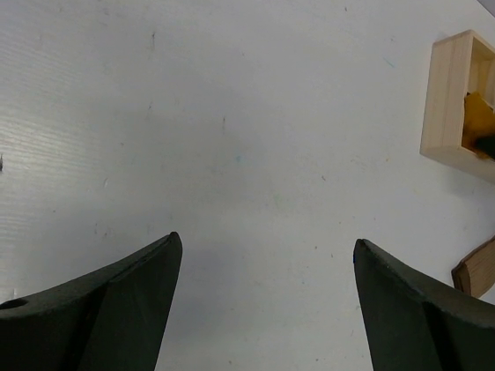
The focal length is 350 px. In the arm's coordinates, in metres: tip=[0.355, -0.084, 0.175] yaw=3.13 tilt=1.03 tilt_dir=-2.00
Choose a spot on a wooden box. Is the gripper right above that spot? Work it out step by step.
Wooden box: at (464, 61)
Going straight down, the gripper lands at: (162, 227)
Error right in the picture ≈ 0.353 m
Error up in the picture ≈ 0.208 m
Picture right, in the arm's axes = (cos(yaw), sin(yaw)) = (cos(3.13), sin(3.13)) = (-1.000, 0.012)
Picture up, in the arm's axes = (-sin(yaw), cos(yaw)) = (-0.012, -1.000)
Move = error right · picture right + error up · picture up = 0.353 · (-1.000, 0.012) + 0.208 · (-0.012, -1.000) = (-0.355, -0.204) m
Goal = tip + move = (0.355, -0.084) + (-0.355, -0.204) = (0.000, -0.288) m
Length of the move = √((-0.355)² + (-0.204)²) = 0.409 m
Lined up (within 0.02 m)? 0.409 ≥ 0.02, so no
